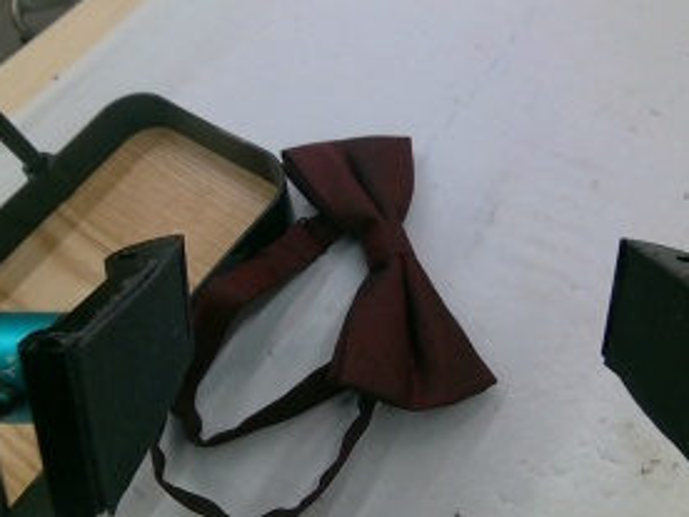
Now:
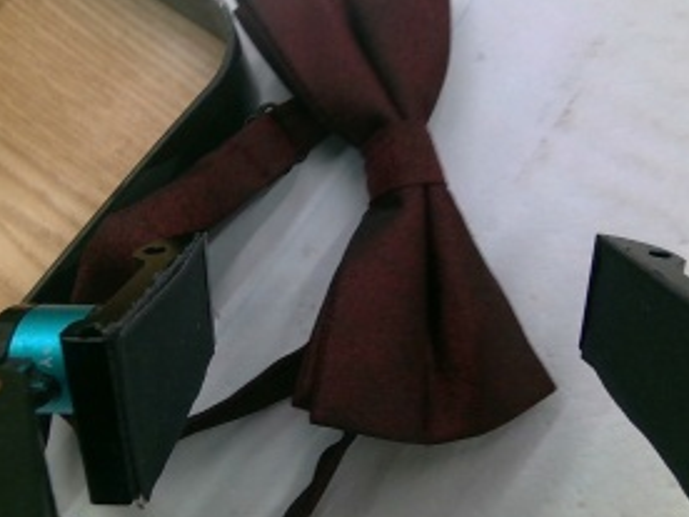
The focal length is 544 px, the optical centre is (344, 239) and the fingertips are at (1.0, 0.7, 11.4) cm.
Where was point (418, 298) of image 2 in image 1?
[401, 320]
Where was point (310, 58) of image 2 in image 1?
[328, 188]
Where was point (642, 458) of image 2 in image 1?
[562, 427]
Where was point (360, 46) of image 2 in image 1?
[358, 180]
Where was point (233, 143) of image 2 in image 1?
[281, 240]
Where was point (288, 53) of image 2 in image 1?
[315, 186]
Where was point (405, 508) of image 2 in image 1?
[404, 473]
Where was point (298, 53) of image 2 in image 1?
[321, 185]
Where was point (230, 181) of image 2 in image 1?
[280, 262]
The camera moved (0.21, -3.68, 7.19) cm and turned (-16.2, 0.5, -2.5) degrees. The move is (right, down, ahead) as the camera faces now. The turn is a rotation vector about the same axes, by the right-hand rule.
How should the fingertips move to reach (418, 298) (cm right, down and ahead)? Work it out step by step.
Match in image 1: (401, 320)
Lens distortion: small
Without the rotation = (401, 320) rotated by (16.2, -0.5, 2.5) degrees = (396, 168)
Disparity in y = 168 - 298 = -130 px
Pixels from centre = 168 - 239 = -71 px
Depth = (focal length * move down - pixels from centre * move ahead) / disparity = (544 * (-3.68) - (-71) * 7.19) / (-130) = (-2001.92 - (-510.49)) / (-130) = -1491.43 / (-130) = 11.5 cm
Right of the camera = (x - centre x) * depth / focal length = (418 - 344) * 11.5 / 544 = 1.6 cm
Down from the camera = (y - centre y) * depth / focal length = (298 - 239) * 11.5 / 544 = 1.2 cm
From the fingertips = (right, down, depth) - fingertips = (1.6, 1.2, 11.5) - (1.0, 0.7, 11.4) = (0.6, 0.5, 0.1) cm
Would closing now pinch that exact spot? yes
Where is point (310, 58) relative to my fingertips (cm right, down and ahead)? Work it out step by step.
Match in image 1: (328, 188)
Lens distortion: small
Without the rotation = (328, 188) rotated by (16.2, -0.5, 2.5) degrees = (328, 23)
Disparity in y = 23 - 58 = -35 px
Pixels from centre = 23 - 239 = -216 px
Depth = (focal length * move down - pixels from centre * move ahead) / disparity = (544 * (-3.68) - (-216) * 7.19) / (-35) = (-2001.92 - (-1553.04)) / (-35) = -448.88 / (-35) = 12.8 cm
Right of the camera = (x - centre x) * depth / focal length = (310 - 344) * 12.8 / 544 = -0.8 cm
Down from the camera = (y - centre y) * depth / focal length = (58 - 239) * 12.8 / 544 = -4.3 cm
From the fingertips = (right, down, depth) - fingertips = (-0.8, -4.3, 12.8) - (1.0, 0.7, 11.4) = (-1.8, -5.0, 1.4) cm
Would closing now pinch that exact spot? no
